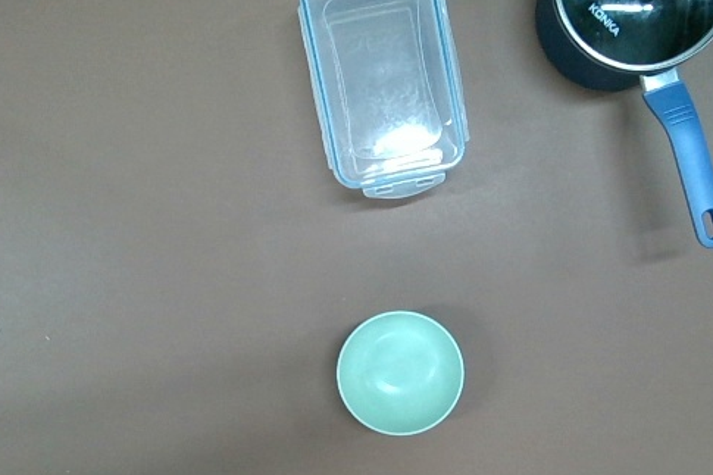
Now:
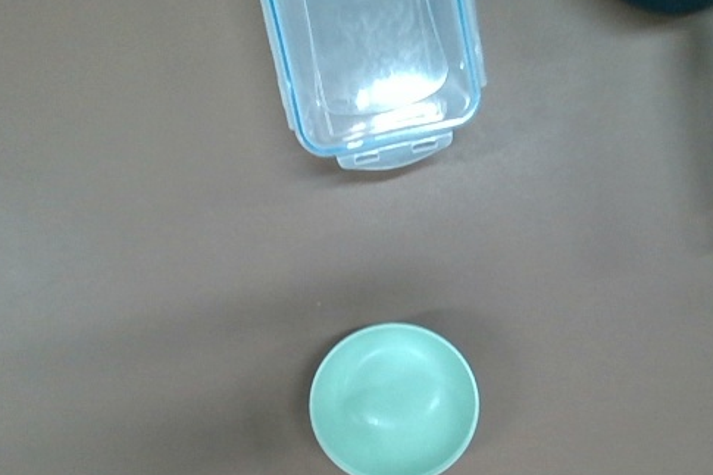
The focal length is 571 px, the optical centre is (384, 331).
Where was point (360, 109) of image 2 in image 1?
[380, 155]
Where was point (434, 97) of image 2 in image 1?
[432, 148]
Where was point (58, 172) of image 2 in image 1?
[153, 196]
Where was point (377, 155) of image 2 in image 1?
[391, 187]
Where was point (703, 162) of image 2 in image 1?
[632, 197]
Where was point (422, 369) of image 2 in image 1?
[422, 349]
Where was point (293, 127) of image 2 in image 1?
[331, 166]
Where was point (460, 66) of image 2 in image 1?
[450, 125]
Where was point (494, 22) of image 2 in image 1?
[477, 94]
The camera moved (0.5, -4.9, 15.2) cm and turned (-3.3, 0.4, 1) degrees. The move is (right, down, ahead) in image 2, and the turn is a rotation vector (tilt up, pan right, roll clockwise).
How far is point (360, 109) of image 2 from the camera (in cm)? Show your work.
Same point in image 1: (380, 155)
Lens distortion: small
With the camera's turn undone = (380, 155) rotated by (3.3, -0.4, -1) degrees = (372, 118)
Disparity in x = 372 − 360 = 12 px
Pixels from centre = 372 − 384 = -12 px
Depth = (focal length × move right − pixels from centre × move ahead) ÷ disparity = (571 × 0.5 − (-12) × 15.2) ÷ 12 = (285.5 − (-182.4)) ÷ 12 = 467.9 ÷ 12 = 39.0 cm
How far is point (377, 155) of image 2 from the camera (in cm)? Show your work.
Same point in image 1: (391, 187)
Lens distortion: small
With the camera's turn undone = (391, 187) rotated by (3.3, -0.4, -1) degrees = (384, 151)
Disparity in x = 384 − 377 = 7 px, too small to triangulate
Depth ≈ 39.8 cm
